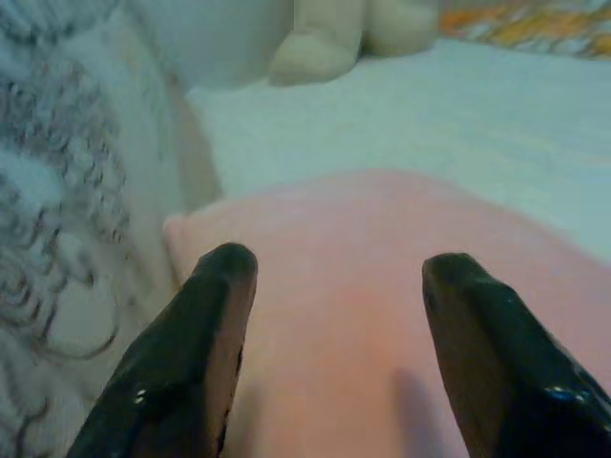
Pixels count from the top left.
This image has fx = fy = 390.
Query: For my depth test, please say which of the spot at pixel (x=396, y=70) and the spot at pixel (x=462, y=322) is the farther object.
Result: spot at pixel (x=396, y=70)
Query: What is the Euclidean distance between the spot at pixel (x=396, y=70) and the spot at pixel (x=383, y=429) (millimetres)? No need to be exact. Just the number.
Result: 893
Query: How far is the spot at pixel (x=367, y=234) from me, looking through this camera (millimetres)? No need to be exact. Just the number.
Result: 224
